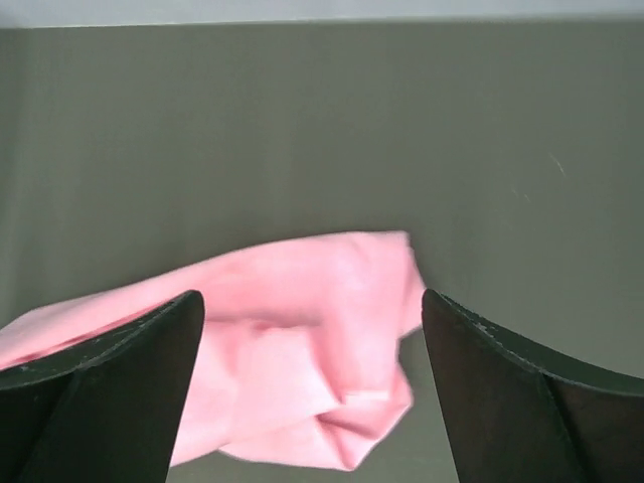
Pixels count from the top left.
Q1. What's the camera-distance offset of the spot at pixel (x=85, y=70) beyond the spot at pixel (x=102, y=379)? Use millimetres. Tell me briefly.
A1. About 345 mm.

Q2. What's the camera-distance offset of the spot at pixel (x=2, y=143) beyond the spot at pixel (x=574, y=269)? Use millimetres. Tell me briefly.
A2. About 56 mm.

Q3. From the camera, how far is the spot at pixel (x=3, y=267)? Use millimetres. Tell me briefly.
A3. 398 mm.

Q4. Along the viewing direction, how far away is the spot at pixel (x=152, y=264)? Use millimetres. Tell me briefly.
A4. Approximately 388 mm.

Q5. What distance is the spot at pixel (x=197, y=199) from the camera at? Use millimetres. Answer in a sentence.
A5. It's roughly 394 mm from the lens.

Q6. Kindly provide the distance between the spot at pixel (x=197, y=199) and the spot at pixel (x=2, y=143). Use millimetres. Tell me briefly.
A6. Somewhere around 228 mm.

